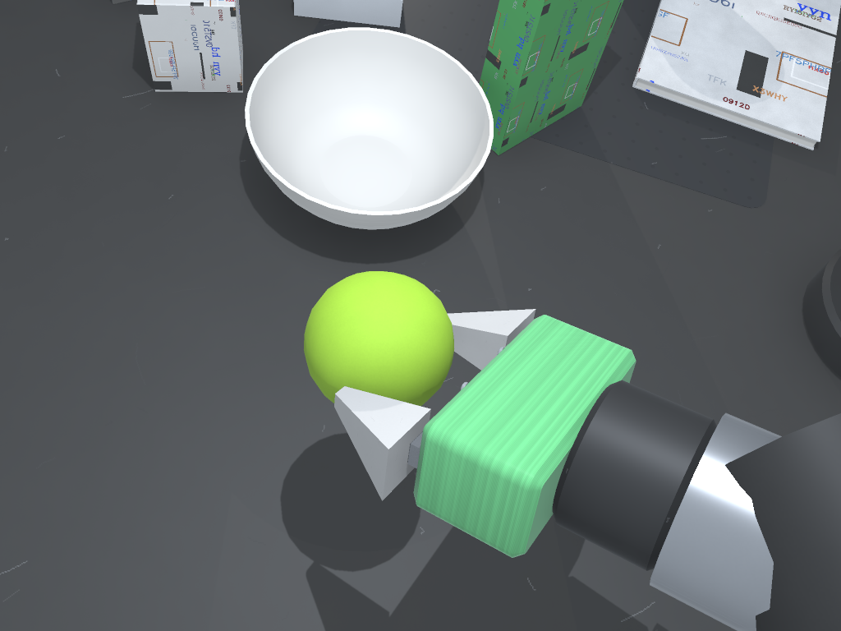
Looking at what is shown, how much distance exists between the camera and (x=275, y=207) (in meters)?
0.626

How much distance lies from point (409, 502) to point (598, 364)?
203mm

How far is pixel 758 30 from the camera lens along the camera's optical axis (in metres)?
0.775

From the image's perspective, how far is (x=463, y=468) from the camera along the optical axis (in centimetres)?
31.8

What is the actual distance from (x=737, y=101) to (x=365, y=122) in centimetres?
32.4

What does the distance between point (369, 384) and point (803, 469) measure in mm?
172

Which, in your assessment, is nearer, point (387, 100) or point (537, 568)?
point (537, 568)

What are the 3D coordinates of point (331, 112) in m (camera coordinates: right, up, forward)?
(-0.070, 0.161, 0.661)

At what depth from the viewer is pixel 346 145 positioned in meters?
0.659

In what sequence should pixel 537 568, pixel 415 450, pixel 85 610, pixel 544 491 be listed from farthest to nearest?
1. pixel 537 568
2. pixel 85 610
3. pixel 415 450
4. pixel 544 491

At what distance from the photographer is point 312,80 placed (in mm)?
646

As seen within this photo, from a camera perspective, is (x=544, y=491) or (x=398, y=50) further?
(x=398, y=50)

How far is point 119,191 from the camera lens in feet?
2.023

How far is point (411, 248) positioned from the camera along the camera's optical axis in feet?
2.040

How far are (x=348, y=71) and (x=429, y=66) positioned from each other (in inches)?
2.54

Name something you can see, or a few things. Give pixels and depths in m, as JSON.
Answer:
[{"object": "box", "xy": [193, 44], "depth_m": 0.630}]

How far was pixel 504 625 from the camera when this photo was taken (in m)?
0.496

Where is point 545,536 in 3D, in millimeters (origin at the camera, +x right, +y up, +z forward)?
(79, -139, 526)
